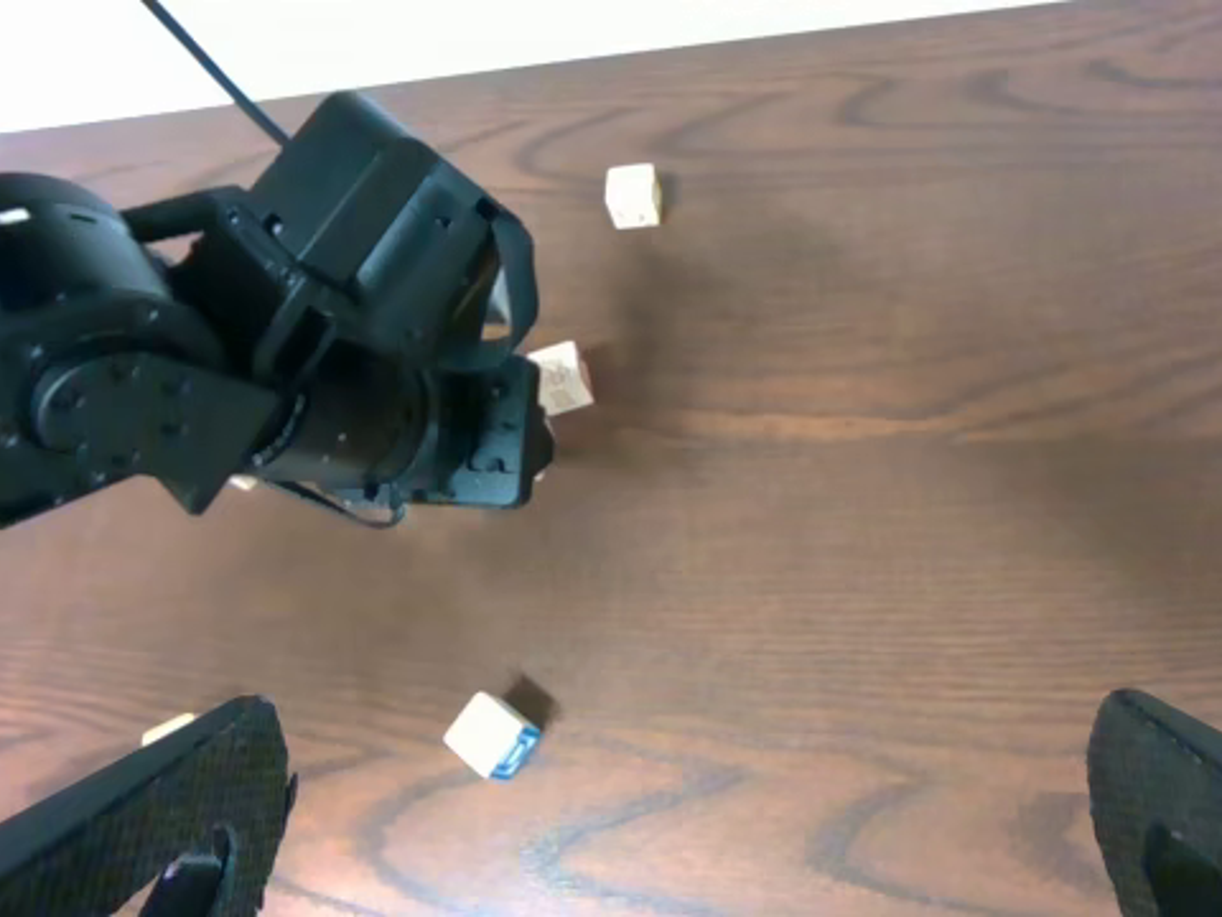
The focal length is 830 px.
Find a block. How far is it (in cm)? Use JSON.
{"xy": [492, 737], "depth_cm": 40.8}
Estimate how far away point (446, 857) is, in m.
0.417
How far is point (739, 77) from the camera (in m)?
0.615
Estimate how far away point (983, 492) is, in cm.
44.3
